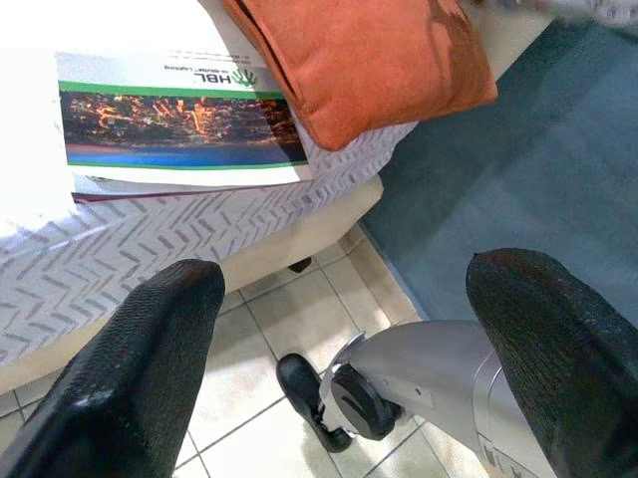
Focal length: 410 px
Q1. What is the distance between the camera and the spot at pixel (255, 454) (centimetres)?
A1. It's roughly 66.8 centimetres from the lens.

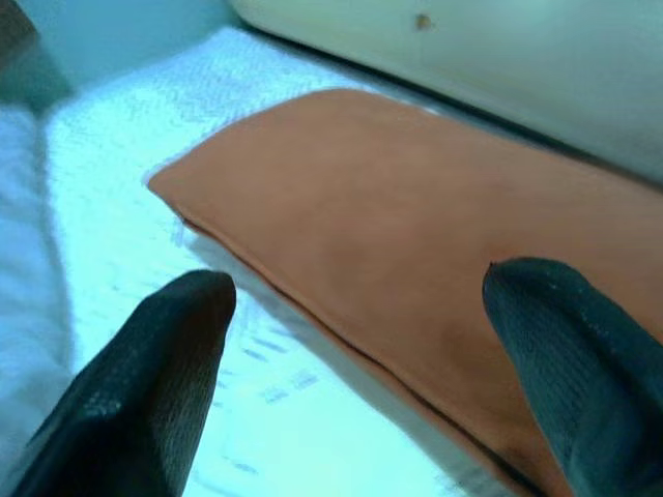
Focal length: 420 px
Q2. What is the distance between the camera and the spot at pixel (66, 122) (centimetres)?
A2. It's roughly 68.6 centimetres from the lens.

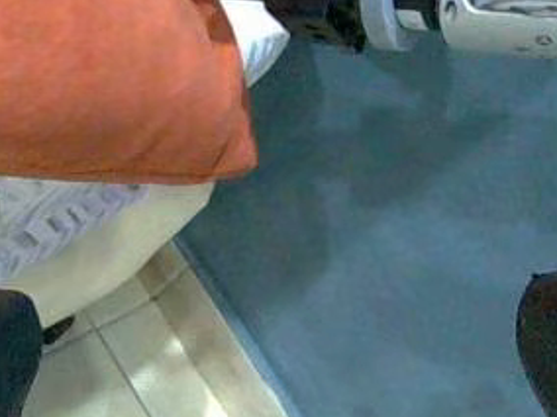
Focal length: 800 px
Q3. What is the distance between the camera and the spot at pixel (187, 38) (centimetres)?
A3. It's roughly 31.6 centimetres from the lens.

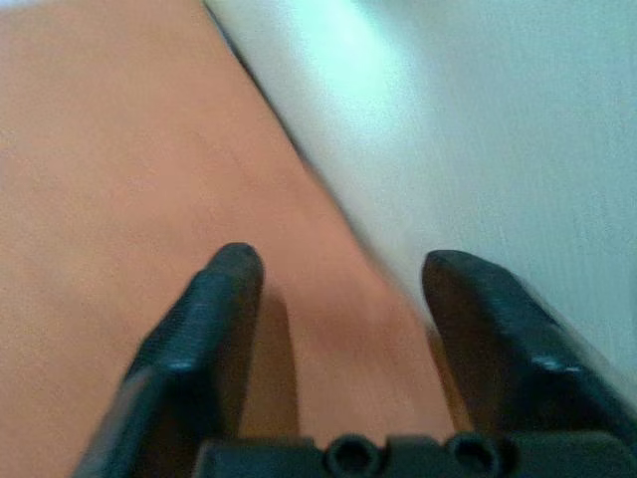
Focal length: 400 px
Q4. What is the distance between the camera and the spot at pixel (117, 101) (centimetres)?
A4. It's roughly 18.2 centimetres from the lens.

